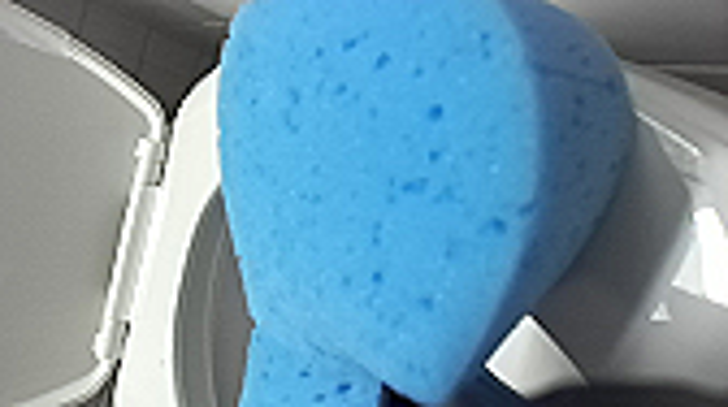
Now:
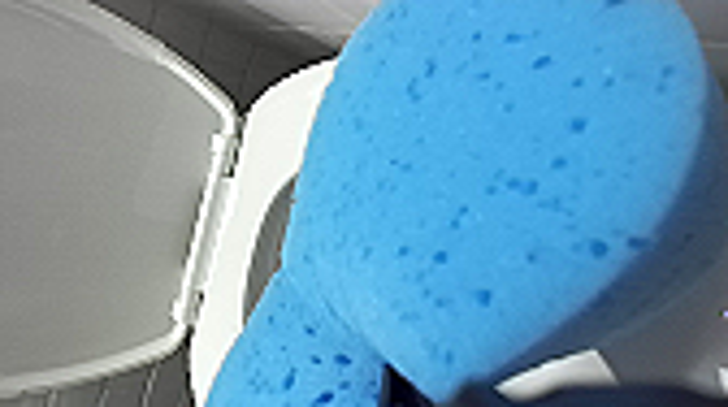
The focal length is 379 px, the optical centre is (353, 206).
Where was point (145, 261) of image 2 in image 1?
[57, 289]
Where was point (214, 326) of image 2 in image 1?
[141, 362]
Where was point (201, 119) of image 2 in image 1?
[123, 121]
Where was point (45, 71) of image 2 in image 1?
out of view
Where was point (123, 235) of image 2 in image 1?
[27, 260]
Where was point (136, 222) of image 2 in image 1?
[44, 244]
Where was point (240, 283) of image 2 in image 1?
[170, 308]
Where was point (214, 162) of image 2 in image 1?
[139, 170]
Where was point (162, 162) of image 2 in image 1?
[75, 172]
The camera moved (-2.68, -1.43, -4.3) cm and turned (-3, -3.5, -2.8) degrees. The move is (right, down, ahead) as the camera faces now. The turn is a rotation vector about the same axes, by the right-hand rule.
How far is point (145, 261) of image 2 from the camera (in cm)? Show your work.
Same point in image 1: (57, 289)
Lens distortion: small
Without the rotation = (57, 289) rotated by (3, 3.5, 2.8) degrees = (92, 252)
Disparity in x = 92 - 145 = -53 px
Pixels from centre = 92 - 353 = -261 px
Depth = (focal length × move right - pixels from centre × move ahead) / disparity = (379 × (-2.68) - (-261) × (-4.3)) / (-53) = (-1015.72 - 1122.3) / (-53) = -2138.02 / (-53) = 40.3 cm
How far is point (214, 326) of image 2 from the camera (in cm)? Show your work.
Same point in image 1: (141, 362)
Lens distortion: small
Without the rotation = (141, 362) rotated by (3, 3.5, 2.8) degrees = (168, 325)
Disparity in x = 168 - 214 = -46 px
Pixels from centre = 168 - 353 = -185 px
Depth = (focal length × move right - pixels from centre × move ahead) / disparity = (379 × (-2.68) - (-185) × (-4.3)) / (-46) = (-1015.72 - 795.5) / (-46) = -1811.22 / (-46) = 39.4 cm
